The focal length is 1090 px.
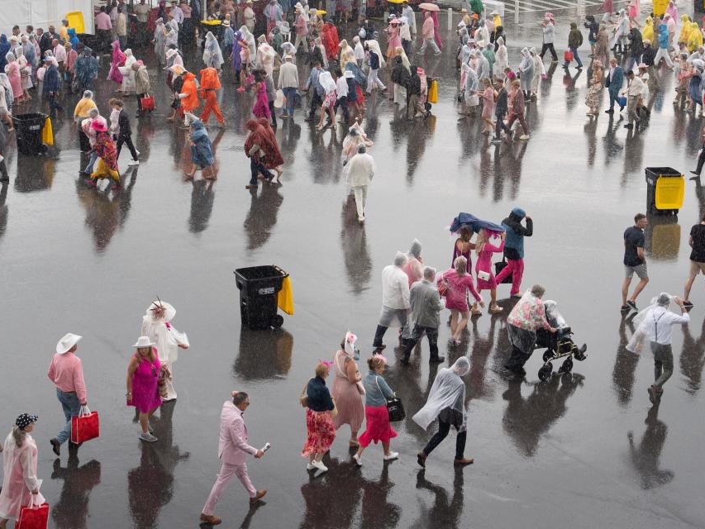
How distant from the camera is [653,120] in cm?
2859

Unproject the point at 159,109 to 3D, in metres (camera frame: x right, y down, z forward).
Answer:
(-5.13, -4.13, 28.91)

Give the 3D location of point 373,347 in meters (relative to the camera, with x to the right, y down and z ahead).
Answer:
(0.28, 1.13, 14.88)

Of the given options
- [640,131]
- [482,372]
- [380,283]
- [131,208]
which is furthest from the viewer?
[640,131]

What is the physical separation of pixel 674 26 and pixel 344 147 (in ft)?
66.0

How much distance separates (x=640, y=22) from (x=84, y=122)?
96.0 feet

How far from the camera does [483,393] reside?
13.7m

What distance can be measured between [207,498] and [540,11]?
3887cm

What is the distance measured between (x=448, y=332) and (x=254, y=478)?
4752mm

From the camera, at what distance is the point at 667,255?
737 inches

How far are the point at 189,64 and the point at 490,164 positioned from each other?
49.1 feet

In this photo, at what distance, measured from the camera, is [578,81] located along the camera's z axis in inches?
1328

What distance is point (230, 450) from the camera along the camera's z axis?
35.4ft

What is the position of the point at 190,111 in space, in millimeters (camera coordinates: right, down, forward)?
(-4019, -3804, 26956)

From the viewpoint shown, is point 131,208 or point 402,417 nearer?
point 402,417

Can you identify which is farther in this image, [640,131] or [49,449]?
[640,131]

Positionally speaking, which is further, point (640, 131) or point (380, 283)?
point (640, 131)

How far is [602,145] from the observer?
26018 millimetres

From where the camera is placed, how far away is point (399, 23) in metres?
35.1

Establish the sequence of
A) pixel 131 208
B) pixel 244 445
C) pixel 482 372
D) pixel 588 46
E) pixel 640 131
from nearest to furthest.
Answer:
pixel 244 445, pixel 482 372, pixel 131 208, pixel 640 131, pixel 588 46

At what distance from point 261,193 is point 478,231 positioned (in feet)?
22.0

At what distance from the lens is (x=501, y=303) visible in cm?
1662

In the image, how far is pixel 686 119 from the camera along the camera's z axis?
94.0 ft
